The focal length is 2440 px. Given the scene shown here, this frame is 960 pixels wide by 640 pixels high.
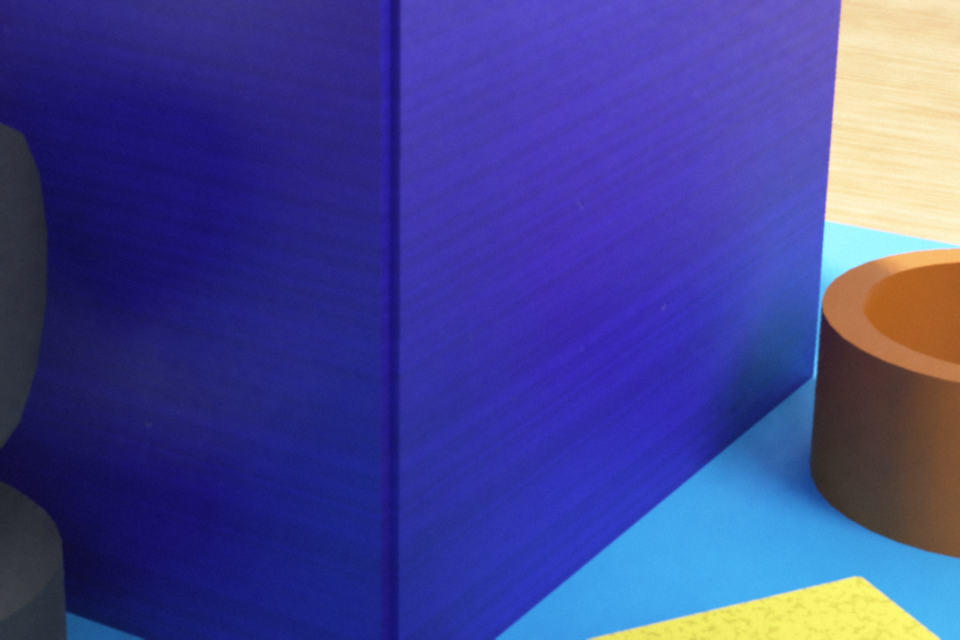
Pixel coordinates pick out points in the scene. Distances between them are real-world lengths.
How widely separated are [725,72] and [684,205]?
0.036 m

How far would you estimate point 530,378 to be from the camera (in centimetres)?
56.2

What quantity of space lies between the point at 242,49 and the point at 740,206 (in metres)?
0.189

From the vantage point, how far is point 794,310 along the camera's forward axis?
69.4 centimetres

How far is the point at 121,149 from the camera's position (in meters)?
0.526

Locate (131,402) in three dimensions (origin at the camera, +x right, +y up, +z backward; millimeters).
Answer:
(-79, -19, -550)

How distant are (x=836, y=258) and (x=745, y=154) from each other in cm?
17.5

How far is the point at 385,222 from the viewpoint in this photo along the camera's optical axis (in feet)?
1.631

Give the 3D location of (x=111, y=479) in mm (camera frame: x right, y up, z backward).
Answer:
(-85, -37, -561)

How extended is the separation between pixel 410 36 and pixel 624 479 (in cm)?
17.3

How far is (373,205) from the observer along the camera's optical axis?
0.495m

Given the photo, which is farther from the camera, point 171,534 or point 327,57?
point 171,534

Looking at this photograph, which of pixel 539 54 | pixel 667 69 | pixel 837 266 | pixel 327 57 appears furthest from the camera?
pixel 837 266

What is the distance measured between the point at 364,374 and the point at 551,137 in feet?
0.244

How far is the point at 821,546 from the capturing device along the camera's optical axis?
2.038 feet

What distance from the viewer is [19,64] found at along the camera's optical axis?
53.4cm

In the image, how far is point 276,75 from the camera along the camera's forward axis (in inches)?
19.57

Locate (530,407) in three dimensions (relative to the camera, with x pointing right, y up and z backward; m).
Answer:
(0.012, -0.020, -0.565)

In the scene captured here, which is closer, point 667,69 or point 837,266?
point 667,69

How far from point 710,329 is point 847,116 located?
2640 millimetres

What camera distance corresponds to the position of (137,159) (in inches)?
20.66

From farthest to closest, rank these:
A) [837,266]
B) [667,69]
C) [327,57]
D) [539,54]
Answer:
[837,266] > [667,69] > [539,54] > [327,57]
